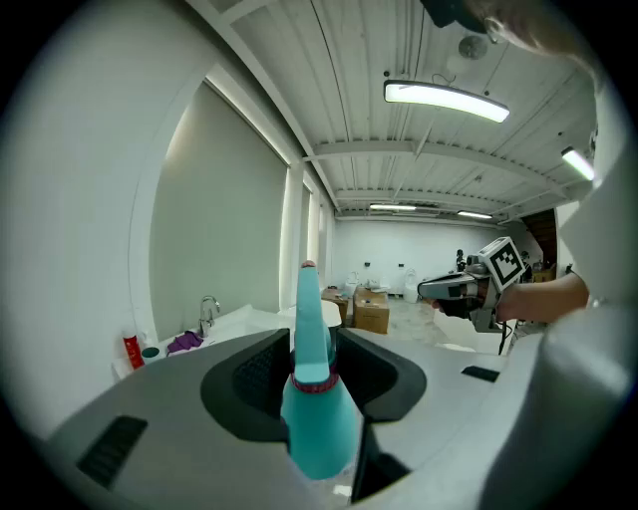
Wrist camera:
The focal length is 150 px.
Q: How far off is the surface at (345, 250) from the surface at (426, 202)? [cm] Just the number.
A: 269.4
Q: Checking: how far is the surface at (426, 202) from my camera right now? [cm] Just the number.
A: 337.7
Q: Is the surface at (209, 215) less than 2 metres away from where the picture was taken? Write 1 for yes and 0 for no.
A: 1
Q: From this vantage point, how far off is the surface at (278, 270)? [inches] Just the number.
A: 75.7
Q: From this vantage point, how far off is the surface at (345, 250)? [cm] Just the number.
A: 463.2
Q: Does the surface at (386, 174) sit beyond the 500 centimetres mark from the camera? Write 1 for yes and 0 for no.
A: 0
